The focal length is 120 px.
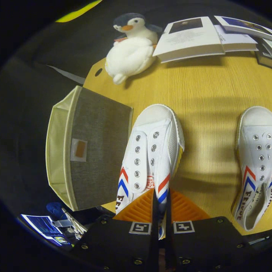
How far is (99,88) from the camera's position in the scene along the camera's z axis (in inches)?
20.05

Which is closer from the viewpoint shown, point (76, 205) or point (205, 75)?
point (76, 205)

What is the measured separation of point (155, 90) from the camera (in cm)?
31.1

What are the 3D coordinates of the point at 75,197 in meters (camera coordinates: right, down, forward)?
(-0.119, 0.123, 0.181)

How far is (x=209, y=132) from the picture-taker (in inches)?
8.31

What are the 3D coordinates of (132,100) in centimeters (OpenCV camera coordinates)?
(-1.3, -12.0, 35.5)

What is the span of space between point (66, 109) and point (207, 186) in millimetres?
434

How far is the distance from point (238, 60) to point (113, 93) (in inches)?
16.64

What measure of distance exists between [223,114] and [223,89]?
7.1 centimetres

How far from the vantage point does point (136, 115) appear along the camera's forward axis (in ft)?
1.10

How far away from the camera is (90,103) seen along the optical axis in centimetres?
23.0

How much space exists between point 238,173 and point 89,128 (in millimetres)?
303

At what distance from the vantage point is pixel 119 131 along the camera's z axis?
30.0cm

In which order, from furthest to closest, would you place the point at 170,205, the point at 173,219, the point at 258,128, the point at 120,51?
the point at 120,51 > the point at 258,128 > the point at 170,205 > the point at 173,219

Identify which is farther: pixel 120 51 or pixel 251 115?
pixel 120 51

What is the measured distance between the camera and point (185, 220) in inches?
2.60

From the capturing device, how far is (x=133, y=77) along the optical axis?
378mm
